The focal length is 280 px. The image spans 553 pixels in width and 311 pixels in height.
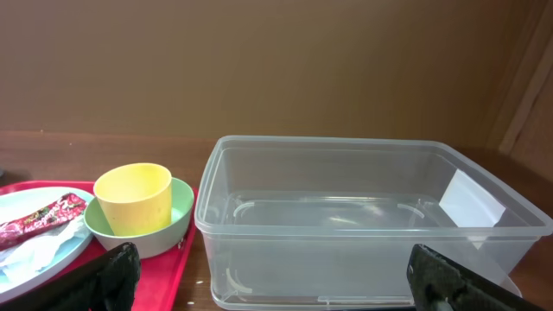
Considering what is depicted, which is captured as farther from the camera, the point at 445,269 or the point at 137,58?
the point at 137,58

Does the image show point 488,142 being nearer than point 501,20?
No

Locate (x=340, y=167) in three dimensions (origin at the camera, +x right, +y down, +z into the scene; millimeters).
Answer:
(96, 18, 401)

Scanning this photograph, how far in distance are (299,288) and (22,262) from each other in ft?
0.890

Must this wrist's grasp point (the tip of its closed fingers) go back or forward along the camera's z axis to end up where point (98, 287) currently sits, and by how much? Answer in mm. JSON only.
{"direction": "back", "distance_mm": 21}

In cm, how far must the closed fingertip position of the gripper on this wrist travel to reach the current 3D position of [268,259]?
15.0

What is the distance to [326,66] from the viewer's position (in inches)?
21.93

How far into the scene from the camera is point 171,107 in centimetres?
59.3

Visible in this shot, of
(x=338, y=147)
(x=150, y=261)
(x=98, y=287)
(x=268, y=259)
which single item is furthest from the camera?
(x=338, y=147)

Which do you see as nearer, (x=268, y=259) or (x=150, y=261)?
(x=268, y=259)

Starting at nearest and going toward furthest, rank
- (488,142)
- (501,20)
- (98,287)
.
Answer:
(98,287), (501,20), (488,142)

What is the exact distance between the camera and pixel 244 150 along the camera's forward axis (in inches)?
15.02

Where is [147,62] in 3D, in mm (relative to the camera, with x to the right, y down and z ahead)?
(-249, -182, 550)

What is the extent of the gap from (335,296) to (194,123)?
1.517ft

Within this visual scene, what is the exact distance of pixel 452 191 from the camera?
364 millimetres

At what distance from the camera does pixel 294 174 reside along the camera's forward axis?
0.407 metres

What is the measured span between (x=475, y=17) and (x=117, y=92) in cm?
71.4

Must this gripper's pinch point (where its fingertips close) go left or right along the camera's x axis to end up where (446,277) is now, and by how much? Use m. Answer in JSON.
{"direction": "right", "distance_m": 0.047}

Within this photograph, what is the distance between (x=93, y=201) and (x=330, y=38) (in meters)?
0.470

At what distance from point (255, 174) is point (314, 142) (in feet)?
0.326

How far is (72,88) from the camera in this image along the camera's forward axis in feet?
1.878

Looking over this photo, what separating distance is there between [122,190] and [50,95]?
426 millimetres

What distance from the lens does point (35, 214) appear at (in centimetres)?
32.9

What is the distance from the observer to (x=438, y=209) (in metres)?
0.387

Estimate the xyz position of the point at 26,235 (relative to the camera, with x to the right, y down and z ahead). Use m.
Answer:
(-0.274, 0.089, 0.308)

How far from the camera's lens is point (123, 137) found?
0.604 meters

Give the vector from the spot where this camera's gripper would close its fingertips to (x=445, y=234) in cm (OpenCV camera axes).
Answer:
(14.1, 3.0, 13.3)
